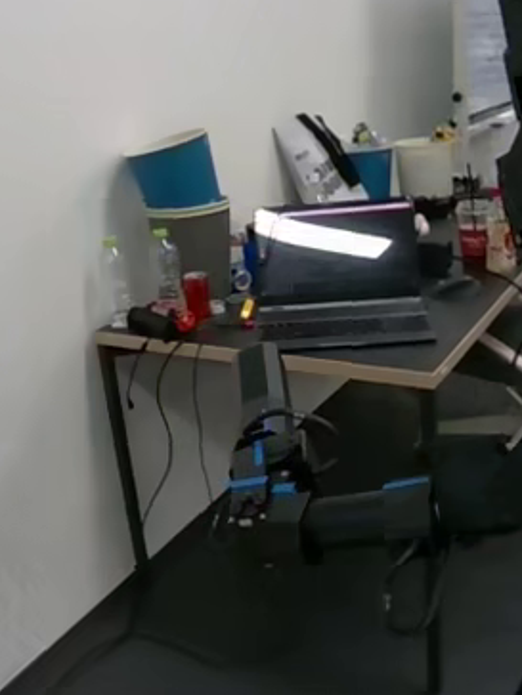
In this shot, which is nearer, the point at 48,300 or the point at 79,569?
the point at 48,300

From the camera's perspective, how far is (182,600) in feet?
6.090

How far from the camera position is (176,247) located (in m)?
1.725

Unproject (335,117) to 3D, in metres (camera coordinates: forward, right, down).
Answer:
(2.615, 0.261, -0.810)

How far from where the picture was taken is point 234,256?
192.2cm

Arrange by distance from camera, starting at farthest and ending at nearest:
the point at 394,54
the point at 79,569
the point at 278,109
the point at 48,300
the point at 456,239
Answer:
the point at 394,54 > the point at 278,109 > the point at 456,239 > the point at 79,569 > the point at 48,300

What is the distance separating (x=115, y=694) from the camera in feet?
5.239

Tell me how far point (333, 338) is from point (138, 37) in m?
0.866

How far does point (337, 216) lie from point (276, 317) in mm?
270

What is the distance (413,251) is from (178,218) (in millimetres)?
532

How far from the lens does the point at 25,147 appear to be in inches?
58.63

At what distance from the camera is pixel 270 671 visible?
63.94 inches

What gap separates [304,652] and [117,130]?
1.244 meters

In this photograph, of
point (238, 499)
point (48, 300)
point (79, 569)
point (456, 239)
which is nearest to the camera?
point (238, 499)

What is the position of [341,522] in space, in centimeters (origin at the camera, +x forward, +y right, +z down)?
(41.2, 4.4, 9.5)

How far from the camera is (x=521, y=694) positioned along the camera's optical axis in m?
0.822

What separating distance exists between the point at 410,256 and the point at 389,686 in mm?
902

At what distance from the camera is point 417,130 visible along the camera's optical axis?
327.6 centimetres

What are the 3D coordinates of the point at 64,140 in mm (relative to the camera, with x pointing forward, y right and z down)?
(1572, -416, -440)

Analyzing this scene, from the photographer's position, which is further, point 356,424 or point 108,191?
point 356,424

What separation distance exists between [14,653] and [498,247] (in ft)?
4.664

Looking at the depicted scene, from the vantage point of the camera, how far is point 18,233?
1501 mm

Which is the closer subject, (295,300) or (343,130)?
(295,300)
